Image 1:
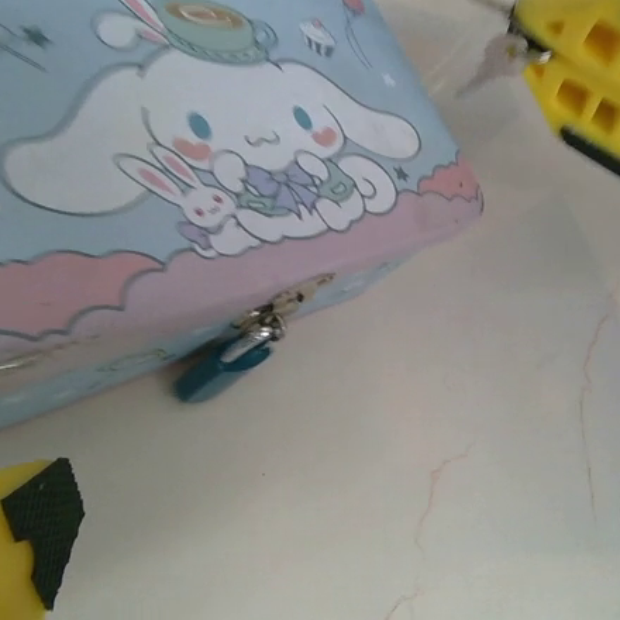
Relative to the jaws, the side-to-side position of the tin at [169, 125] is 44 millimeters to the left.
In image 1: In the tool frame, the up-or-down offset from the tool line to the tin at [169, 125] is 45 millimeters up.
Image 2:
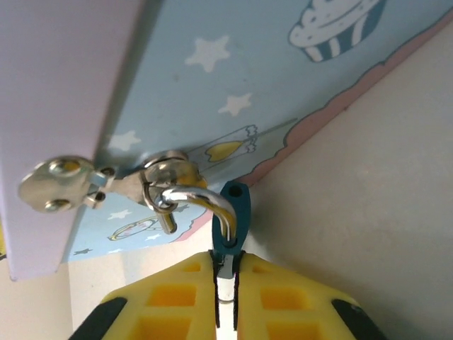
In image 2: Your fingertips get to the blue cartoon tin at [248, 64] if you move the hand 3 millimeters to the right, 67 millimeters up and 17 millimeters back.
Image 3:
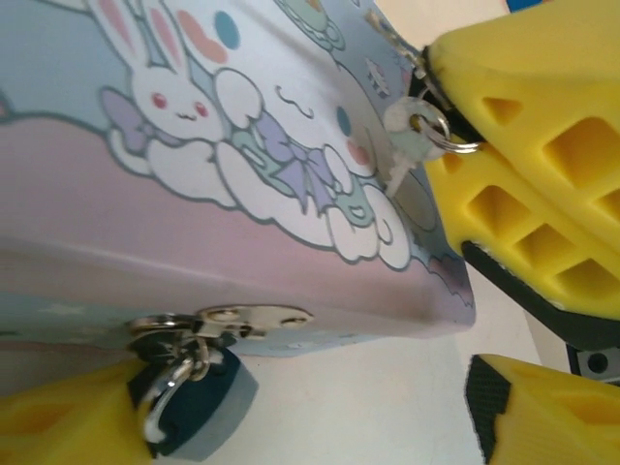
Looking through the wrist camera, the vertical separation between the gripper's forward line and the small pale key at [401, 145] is 53 millimeters up.
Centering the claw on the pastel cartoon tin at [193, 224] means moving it 17 millimeters to the left and 52 millimeters up.
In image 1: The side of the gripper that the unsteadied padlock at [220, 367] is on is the left.
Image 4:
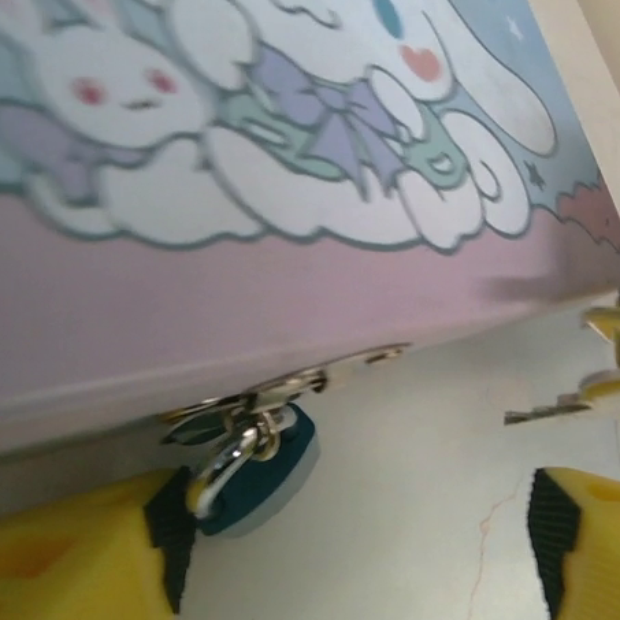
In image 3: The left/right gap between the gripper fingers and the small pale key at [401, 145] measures 17 millimeters to the right.
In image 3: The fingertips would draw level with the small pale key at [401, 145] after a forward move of 12 millimeters.
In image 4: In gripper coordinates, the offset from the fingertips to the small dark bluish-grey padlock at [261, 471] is 18 millimeters to the left, 1 millimeter up and 4 millimeters forward.
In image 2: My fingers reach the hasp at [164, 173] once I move 15 millimeters to the left, 42 millimeters up and 11 millimeters back.
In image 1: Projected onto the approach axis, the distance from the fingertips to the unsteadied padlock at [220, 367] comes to 74 millimeters.
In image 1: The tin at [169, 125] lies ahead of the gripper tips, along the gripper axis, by 71 millimeters.
